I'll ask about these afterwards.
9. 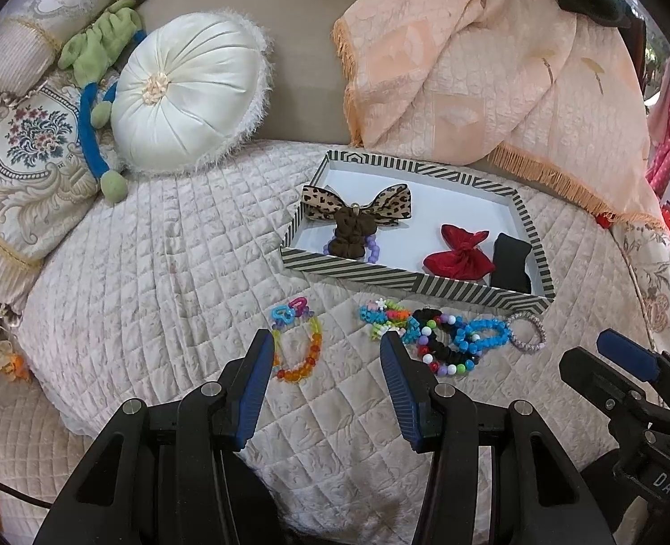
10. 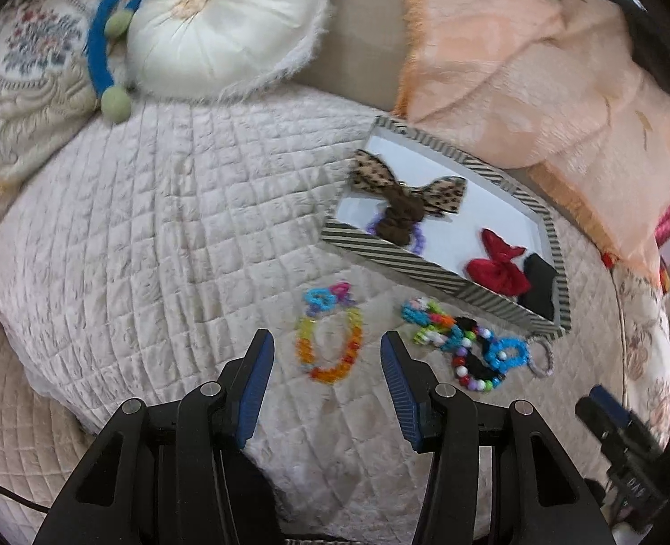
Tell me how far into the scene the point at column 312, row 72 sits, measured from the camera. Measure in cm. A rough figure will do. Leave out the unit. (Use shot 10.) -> 45
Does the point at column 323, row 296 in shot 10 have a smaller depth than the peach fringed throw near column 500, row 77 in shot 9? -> Yep
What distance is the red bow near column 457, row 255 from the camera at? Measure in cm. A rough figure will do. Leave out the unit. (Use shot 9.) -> 31
